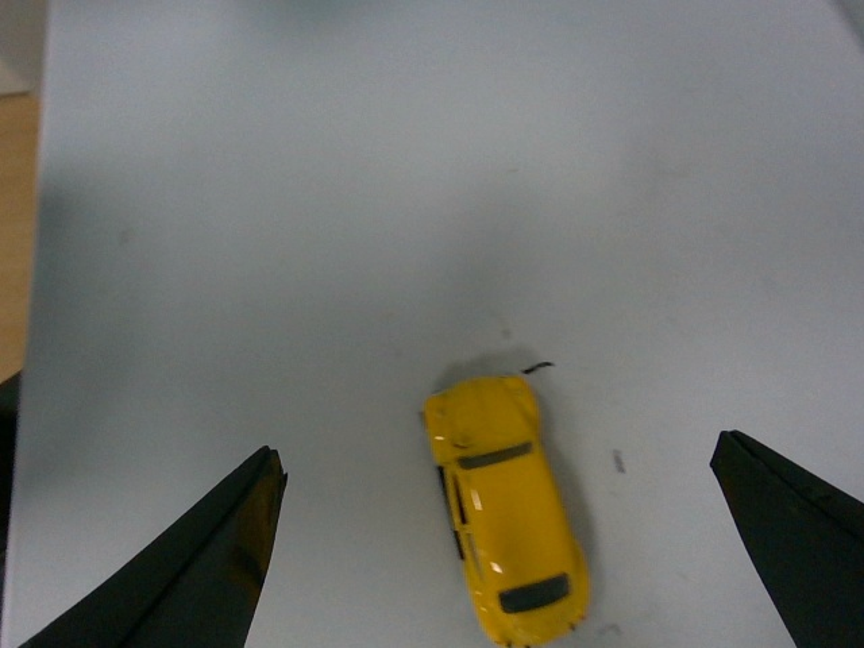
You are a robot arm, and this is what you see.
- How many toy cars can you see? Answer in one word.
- One
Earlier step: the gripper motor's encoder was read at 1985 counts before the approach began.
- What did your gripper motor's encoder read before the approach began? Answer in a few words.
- 1985 counts
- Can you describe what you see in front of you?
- A small yellow toy car sits on a pale grey surface with a few dark marks on it. Two dark gripper fingers reach in from the lower left and lower right, on either side of the car. A strip of light brown wood-like material shows at the left edge.
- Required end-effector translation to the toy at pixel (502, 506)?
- 0.02 metres to the right / 0.08 metres down / 0.06 metres forward.
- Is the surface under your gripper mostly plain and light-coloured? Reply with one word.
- Yes
